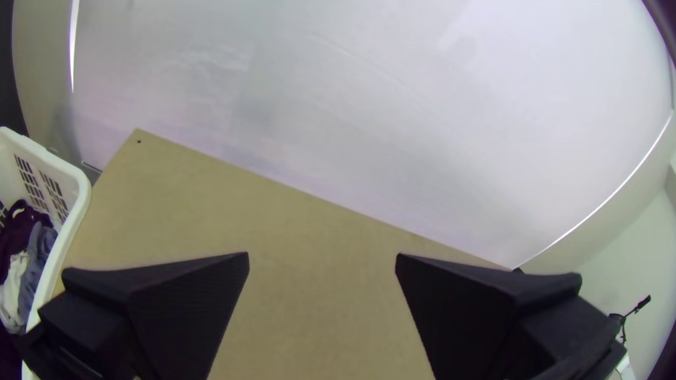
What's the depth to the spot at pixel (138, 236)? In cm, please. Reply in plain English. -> The spot at pixel (138, 236) sits 23.8 cm from the camera.
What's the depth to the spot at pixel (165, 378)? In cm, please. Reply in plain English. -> The spot at pixel (165, 378) sits 3.9 cm from the camera.
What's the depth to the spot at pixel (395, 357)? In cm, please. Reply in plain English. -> The spot at pixel (395, 357) sits 32.2 cm from the camera.
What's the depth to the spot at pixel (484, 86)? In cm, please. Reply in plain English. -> The spot at pixel (484, 86) sits 39.4 cm from the camera.
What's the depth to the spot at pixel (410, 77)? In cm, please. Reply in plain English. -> The spot at pixel (410, 77) sits 39.7 cm from the camera.
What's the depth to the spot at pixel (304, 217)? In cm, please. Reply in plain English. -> The spot at pixel (304, 217) sits 40.2 cm from the camera.
